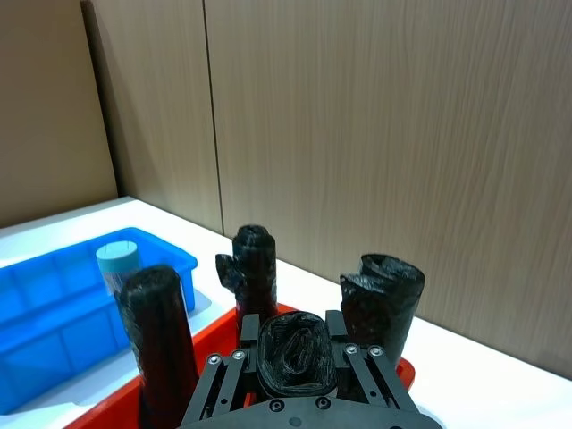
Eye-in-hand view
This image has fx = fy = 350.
Query: Let me know the depth of the jar at (118, 260). (in millimeters)
Result: 432 millimeters.
Query: How big is the depth gap between the spot at pixel (149, 61) and the spot at pixel (159, 321)? (in millimeters)
Result: 450 millimeters.
Query: Which object, the spot at pixel (521, 288) or the spot at pixel (308, 21), has more distance to the camera?
Result: The spot at pixel (308, 21).
Query: Find the distance between the spot at pixel (149, 61) and the jar at (118, 260). (in millimeters)
Result: 433 millimeters.
